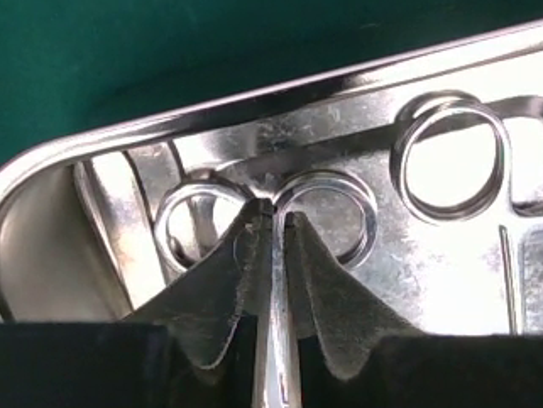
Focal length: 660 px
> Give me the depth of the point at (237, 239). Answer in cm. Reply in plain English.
The point at (237, 239) sits 12.0 cm from the camera.
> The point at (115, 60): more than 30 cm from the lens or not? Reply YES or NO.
NO
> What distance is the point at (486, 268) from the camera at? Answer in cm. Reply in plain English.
From the viewpoint of this photo, the point at (486, 268) is 17.1 cm away.
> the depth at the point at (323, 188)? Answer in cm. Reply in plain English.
The point at (323, 188) has a depth from the camera of 15.8 cm.
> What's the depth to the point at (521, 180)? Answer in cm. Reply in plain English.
From where the picture was taken, the point at (521, 180) is about 15.8 cm away.
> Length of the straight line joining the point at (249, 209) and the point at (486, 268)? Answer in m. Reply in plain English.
The point at (249, 209) and the point at (486, 268) sit about 0.068 m from each other.
